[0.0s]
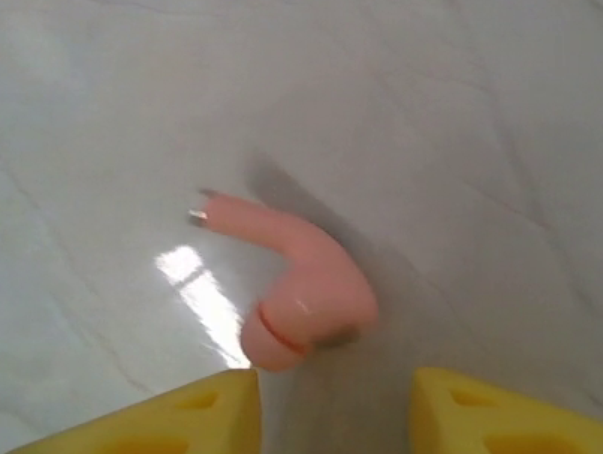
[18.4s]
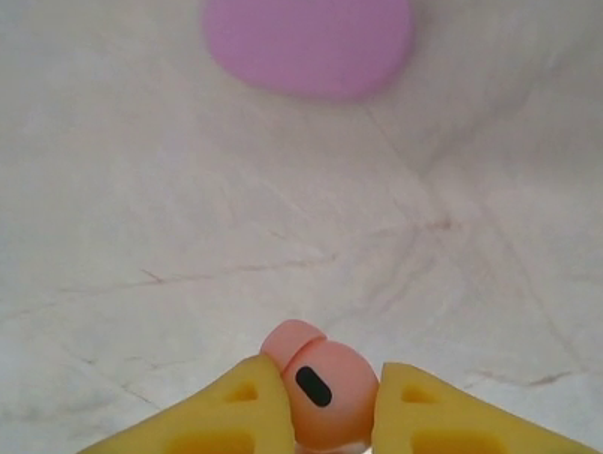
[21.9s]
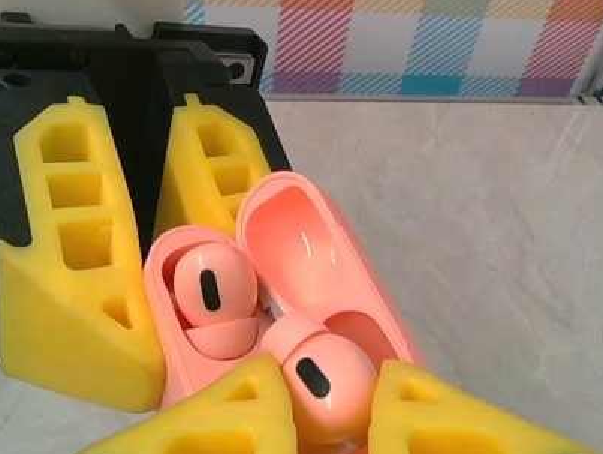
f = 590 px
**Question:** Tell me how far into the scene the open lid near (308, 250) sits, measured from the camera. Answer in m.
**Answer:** 0.114m.

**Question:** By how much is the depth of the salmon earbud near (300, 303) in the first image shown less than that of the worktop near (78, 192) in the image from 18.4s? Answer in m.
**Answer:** 0.110m.

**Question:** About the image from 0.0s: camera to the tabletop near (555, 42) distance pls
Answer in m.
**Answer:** 0.086m.

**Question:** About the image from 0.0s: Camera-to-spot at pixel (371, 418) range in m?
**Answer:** 0.099m.

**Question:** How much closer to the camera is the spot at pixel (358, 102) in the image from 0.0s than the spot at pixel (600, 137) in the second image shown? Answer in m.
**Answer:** 0.067m.

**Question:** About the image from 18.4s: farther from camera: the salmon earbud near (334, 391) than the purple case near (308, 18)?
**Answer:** No.

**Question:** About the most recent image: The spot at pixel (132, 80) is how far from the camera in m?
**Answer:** 0.153m.

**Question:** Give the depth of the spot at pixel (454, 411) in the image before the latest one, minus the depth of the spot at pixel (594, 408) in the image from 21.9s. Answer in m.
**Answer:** -0.369m.

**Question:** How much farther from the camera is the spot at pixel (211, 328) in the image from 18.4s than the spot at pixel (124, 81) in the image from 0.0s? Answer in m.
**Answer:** 0.090m.

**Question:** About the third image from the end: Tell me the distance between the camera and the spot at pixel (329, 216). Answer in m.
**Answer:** 0.098m.

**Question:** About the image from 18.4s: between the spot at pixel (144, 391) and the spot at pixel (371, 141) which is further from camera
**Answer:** The spot at pixel (144, 391).

